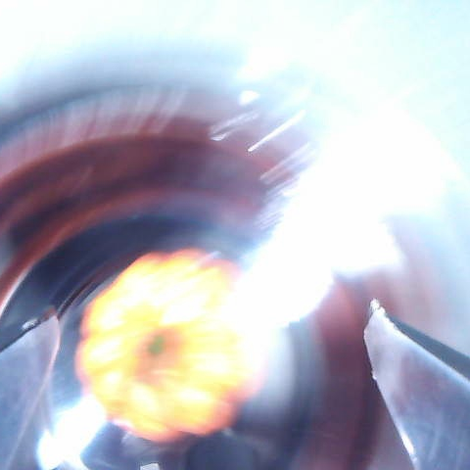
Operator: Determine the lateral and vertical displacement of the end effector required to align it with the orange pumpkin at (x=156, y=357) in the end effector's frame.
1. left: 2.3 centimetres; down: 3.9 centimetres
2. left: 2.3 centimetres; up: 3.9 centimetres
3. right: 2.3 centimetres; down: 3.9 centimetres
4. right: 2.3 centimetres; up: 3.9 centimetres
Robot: 1
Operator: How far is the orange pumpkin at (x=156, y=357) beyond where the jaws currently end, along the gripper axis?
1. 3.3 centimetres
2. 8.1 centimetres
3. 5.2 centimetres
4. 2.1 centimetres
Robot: 1
